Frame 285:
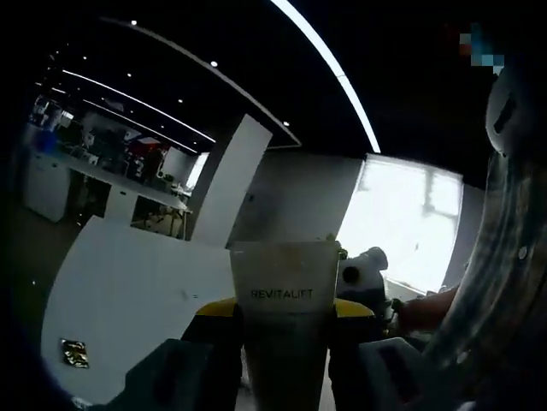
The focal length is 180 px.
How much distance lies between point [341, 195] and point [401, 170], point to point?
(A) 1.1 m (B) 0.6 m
A
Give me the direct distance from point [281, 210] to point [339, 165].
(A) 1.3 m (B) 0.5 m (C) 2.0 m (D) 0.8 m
A
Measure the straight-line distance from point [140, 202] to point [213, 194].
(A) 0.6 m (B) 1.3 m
B
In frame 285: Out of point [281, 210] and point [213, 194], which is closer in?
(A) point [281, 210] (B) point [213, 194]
B
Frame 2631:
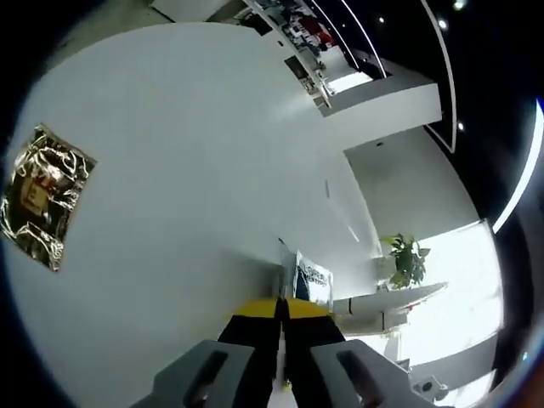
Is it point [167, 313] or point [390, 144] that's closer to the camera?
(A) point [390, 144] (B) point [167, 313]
B
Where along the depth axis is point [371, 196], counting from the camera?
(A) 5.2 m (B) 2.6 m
B
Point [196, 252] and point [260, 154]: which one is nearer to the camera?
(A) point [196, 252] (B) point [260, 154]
A
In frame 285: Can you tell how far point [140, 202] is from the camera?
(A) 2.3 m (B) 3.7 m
A
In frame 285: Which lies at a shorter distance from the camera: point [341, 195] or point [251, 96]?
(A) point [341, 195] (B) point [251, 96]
B
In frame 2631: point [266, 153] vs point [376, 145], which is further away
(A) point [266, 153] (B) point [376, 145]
B
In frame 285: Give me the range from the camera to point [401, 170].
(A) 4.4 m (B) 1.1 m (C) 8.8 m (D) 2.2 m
D
